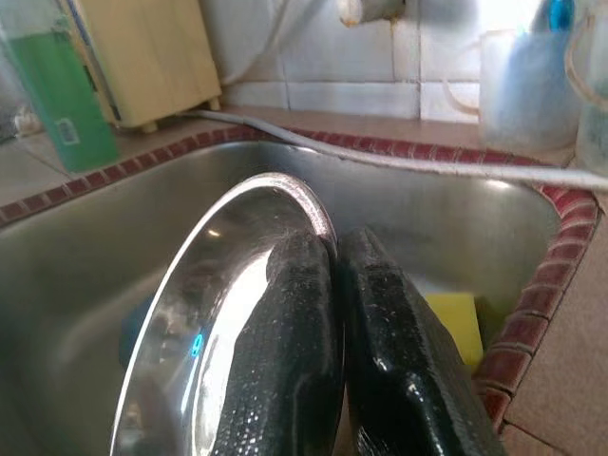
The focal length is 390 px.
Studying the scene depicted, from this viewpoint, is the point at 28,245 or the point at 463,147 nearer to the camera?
the point at 463,147

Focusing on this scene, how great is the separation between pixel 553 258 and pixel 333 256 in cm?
13.8

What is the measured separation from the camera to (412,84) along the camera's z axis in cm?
37.9

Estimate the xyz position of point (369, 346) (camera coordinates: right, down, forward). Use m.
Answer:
(0.011, 0.020, 0.061)

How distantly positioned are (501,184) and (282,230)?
16.9 centimetres

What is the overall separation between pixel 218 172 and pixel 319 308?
424 mm

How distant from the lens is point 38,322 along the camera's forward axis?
36.9 cm

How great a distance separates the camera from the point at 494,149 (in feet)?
0.944

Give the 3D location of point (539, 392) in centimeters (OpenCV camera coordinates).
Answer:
(7.5, 5.4, 12.0)

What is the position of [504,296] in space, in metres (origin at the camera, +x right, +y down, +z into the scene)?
(0.150, 0.054, 0.279)

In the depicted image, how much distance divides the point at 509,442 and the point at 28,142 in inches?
29.41

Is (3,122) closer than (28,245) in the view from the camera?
No

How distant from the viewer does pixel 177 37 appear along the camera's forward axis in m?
0.490

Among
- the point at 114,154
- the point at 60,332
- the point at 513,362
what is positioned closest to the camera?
the point at 513,362

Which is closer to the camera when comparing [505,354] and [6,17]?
[505,354]

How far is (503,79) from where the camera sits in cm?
26.3

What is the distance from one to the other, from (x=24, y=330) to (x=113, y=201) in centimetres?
14.7

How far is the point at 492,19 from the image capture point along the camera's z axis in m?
0.308

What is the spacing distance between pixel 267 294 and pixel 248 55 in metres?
0.514

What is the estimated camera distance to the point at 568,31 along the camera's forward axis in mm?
229

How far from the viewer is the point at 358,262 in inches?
3.11

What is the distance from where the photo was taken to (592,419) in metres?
0.110

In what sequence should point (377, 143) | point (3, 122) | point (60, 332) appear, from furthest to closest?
1. point (3, 122)
2. point (60, 332)
3. point (377, 143)
